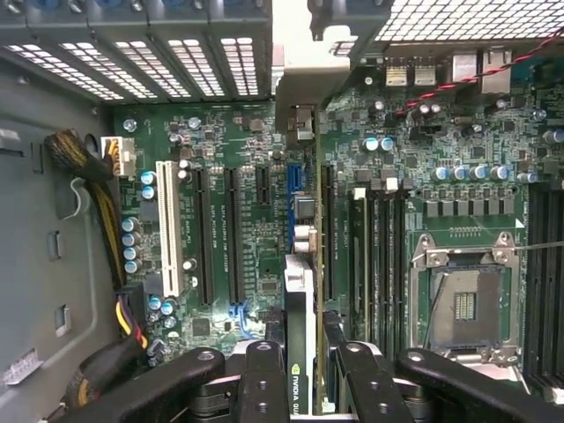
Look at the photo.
What distance separates the point at [325, 135] from the gpu seen at [300, 338]?
141 millimetres
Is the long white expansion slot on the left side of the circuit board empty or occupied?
The long white expansion slot is empty.
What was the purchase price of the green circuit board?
The photo does not show its price.
Is the distance from the camera to the point at [440, 398] greater than the distance to the point at [112, 321]? Return a boolean.
False
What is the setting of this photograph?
The interior of a computer case.
Is the gpu seen at [300, 338] further away from the camera than the processor socket seen at [463, 304]? Return a boolean.
False
Estimate the distance that separates the point at [451, 164] and the processor socket seen at [463, 304].
97 millimetres
